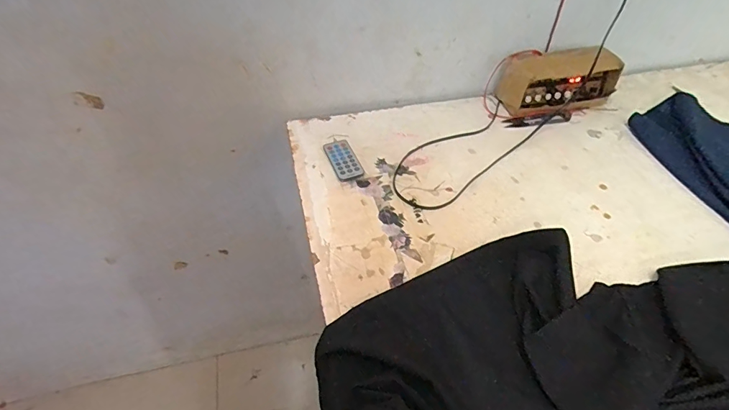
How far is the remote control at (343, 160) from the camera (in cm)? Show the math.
Edges: (334, 140), (354, 179)
Actual span across the view ≈ 6.6 cm
Span in pixels = √((354 − 334)² + (179 − 140)²) = 44 px
Focal length ≈ 410 px
Distance = focal length × actual span / span in pixels = 410 × 6.6 / 44 = 61.5 cm
